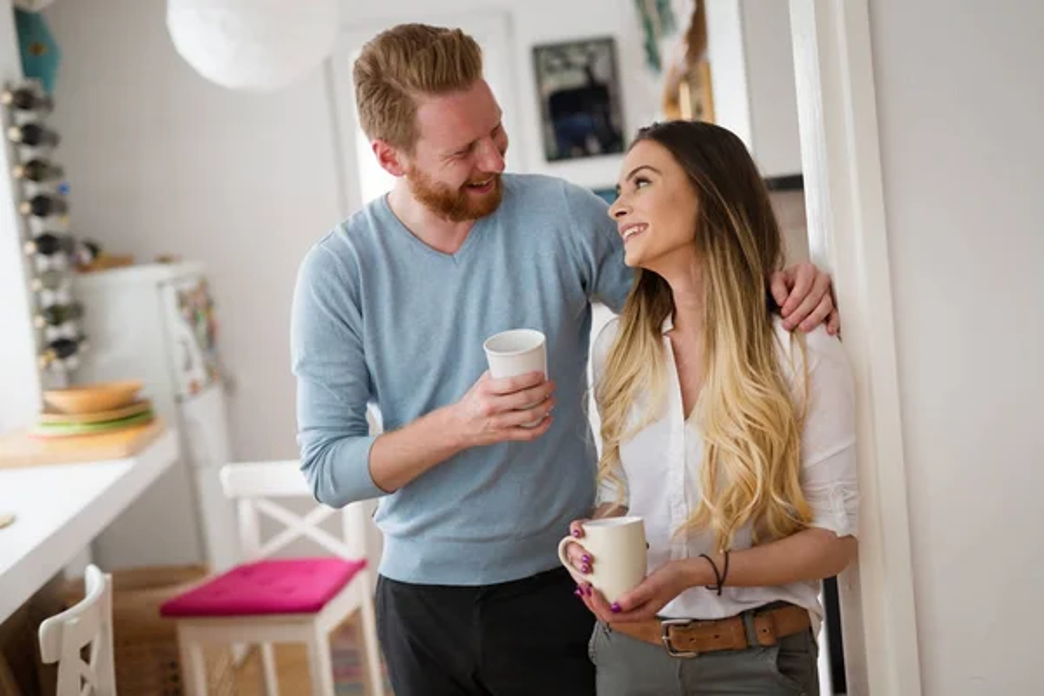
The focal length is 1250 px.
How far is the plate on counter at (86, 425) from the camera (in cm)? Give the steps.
Opposite edges: (32, 431), (154, 417)
Physical span ≈ 34.9 cm
Apparent span = √((154 - 32)² + (431 - 417)²) = 123 px
Distance = focal length × physical span / apparent span = 1250 × 34.9 / 123 = 354.7 cm
